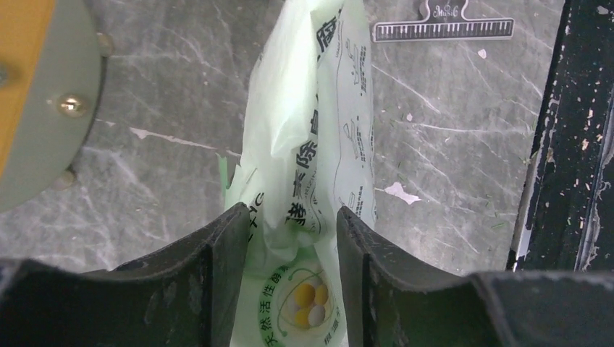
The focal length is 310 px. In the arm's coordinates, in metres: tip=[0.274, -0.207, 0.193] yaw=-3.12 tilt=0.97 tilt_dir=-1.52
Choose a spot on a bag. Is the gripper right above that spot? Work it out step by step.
Bag: at (303, 173)
Going straight down, the gripper lands at: (293, 212)
Offset right in the picture: about 0.005 m
Offset up in the picture: about 0.017 m
Picture right, in the arm's axes = (cos(yaw), sin(yaw)) = (cos(-3.12), sin(-3.12)) = (-1.000, -0.022)
Picture up, in the arm's axes = (-sin(yaw), cos(yaw)) = (0.022, -1.000)
Move = offset right * picture right + offset up * picture up = 0.005 * (-1.000, -0.022) + 0.017 * (0.022, -1.000) = (-0.005, -0.017) m
Goal = tip + move = (0.274, -0.207) + (-0.005, -0.017) = (0.269, -0.224) m
Distance to move = sqrt((-0.005)^2 + (-0.017)^2) = 0.018 m
Lined up (within 0.02 m)? 0.018 < 0.02, so yes
